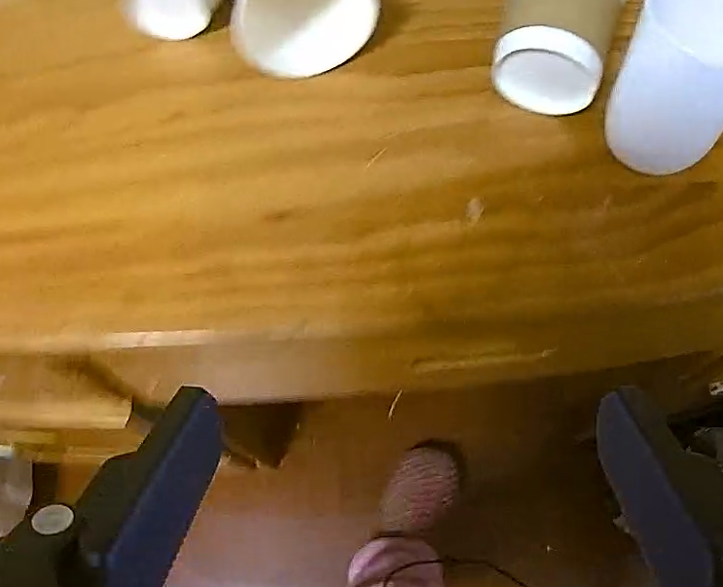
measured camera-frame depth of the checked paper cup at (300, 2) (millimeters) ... 270
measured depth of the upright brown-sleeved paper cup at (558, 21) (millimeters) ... 241
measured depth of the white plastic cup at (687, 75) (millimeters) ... 202
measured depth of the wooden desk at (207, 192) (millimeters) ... 275
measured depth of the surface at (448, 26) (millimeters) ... 312
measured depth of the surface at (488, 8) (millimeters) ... 317
